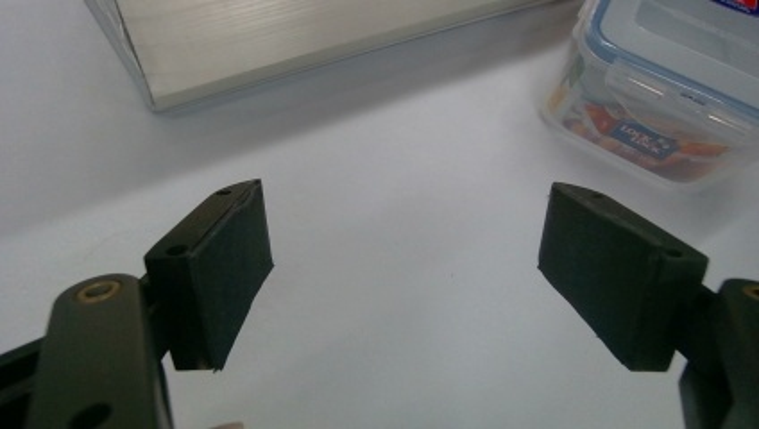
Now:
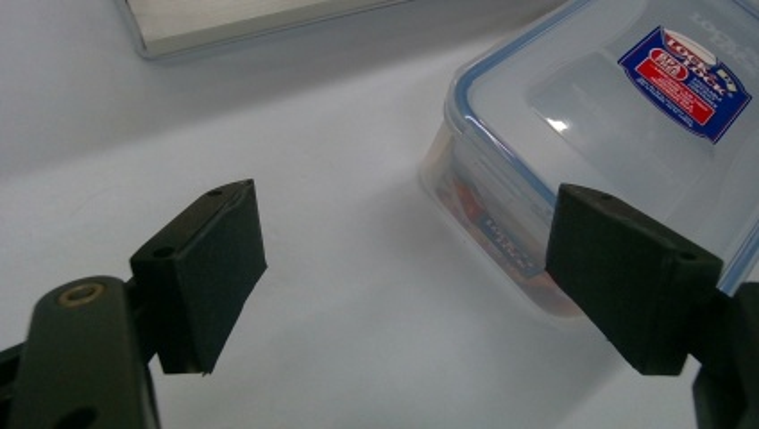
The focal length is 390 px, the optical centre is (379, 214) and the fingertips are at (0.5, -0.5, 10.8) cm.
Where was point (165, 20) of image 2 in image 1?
[173, 78]
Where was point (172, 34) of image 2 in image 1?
[179, 90]
